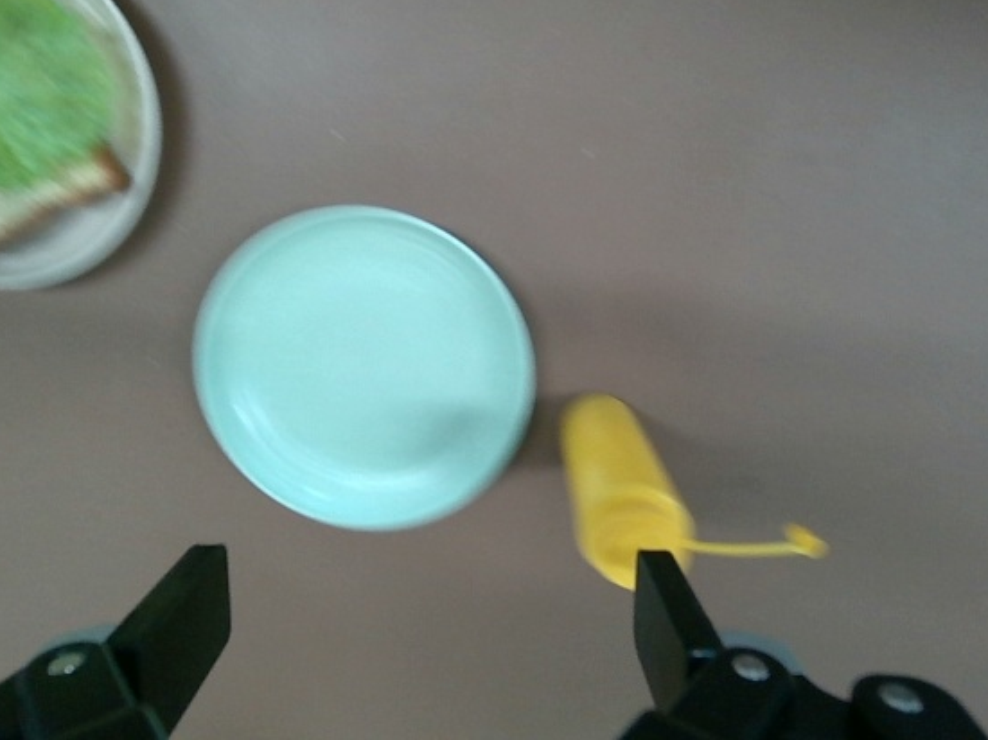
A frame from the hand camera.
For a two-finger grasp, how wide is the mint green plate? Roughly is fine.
Just about 20 cm.
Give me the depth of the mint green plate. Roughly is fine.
Its depth is about 43 cm.
